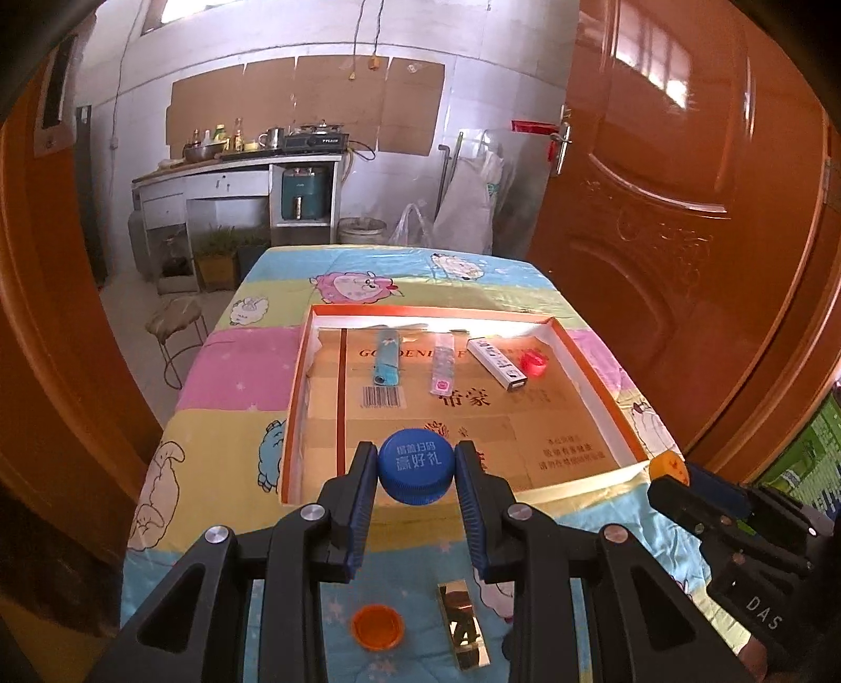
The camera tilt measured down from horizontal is 36 degrees.
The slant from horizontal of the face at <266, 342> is 0 degrees.
